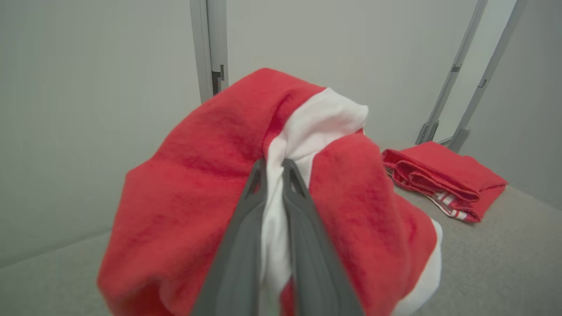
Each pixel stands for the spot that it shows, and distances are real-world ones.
| measured distance the spot at 340,80 to the spot at 67,177 | 729 millimeters |
| the spot at 85,15 depth from viewpoint | 330 millimeters |
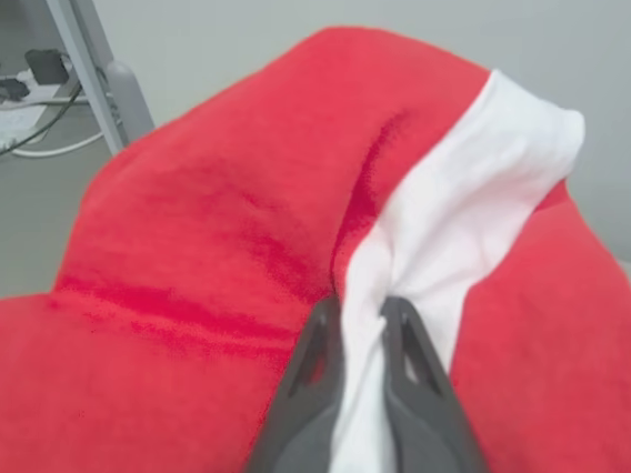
| measured distance the spot at 26,16 to the spot at 102,111 | 692 millimeters |
| the spot at 11,38 depth from viewpoint | 1328 millimeters |
